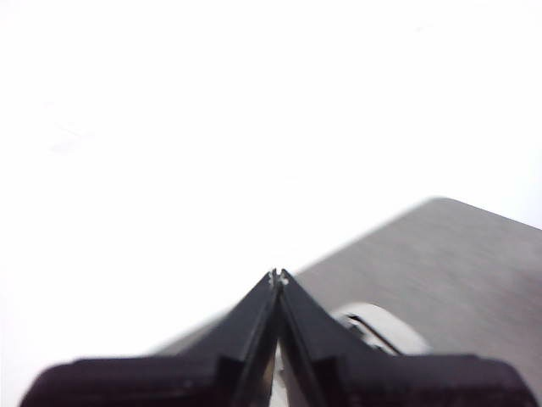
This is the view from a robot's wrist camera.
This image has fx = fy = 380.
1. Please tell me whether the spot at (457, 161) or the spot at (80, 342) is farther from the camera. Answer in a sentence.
The more distant is the spot at (457, 161).
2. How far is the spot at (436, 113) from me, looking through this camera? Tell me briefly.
Around 1047 millimeters.
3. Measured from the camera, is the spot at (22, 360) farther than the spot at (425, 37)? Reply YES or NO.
NO
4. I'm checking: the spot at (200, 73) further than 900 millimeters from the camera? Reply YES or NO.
NO
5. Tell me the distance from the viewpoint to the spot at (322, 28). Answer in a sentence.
The depth is 817 millimeters.
